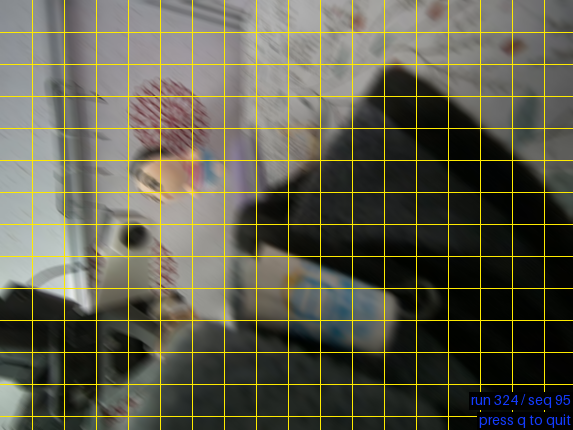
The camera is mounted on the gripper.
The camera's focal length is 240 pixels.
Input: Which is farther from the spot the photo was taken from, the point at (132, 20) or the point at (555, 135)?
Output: The point at (132, 20)
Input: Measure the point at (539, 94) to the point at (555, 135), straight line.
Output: 0.9 inches
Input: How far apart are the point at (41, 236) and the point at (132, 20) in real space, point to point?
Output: 18.9 inches
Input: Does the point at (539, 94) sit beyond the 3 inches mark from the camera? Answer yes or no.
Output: Yes
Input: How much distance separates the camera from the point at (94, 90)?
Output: 19.6 inches
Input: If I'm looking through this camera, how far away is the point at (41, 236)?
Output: 19.7 inches
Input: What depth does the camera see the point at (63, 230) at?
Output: 20.3 inches
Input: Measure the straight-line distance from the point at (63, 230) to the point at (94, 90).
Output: 11.5 inches
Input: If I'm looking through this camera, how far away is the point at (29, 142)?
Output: 18.4 inches
